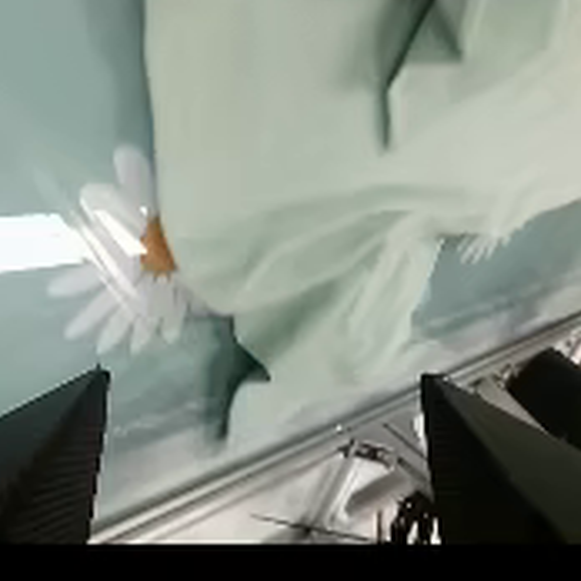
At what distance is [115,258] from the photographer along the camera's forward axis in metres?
0.318

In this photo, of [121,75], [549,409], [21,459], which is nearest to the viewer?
[21,459]

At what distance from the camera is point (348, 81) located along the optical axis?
36.4cm

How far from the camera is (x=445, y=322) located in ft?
2.013

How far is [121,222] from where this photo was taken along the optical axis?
0.309m

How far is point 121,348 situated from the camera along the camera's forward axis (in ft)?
1.157

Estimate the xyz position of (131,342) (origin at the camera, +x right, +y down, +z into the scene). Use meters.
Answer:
(-0.070, 0.023, 0.355)

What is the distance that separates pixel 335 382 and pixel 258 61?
0.840ft

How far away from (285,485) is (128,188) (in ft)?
1.036

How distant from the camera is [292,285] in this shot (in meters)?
0.422

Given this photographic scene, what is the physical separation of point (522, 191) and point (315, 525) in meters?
0.306

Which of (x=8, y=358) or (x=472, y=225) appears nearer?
(x=8, y=358)

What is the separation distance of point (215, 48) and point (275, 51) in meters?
0.032

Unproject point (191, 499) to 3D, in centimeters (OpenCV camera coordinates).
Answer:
(-5.7, 12.0, 46.3)

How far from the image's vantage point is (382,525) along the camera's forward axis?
0.750m

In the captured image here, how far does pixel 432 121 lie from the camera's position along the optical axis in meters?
0.433

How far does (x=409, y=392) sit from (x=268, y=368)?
21.9cm

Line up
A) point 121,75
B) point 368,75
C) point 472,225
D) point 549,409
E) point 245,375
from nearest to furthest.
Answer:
point 121,75 → point 368,75 → point 245,375 → point 472,225 → point 549,409

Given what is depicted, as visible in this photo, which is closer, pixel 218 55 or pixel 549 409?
pixel 218 55

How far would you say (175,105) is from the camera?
29.7 cm

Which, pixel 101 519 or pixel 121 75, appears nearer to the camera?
pixel 121 75

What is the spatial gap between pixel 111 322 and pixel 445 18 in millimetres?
209

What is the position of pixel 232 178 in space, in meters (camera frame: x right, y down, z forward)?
(-0.025, -0.048, 0.341)
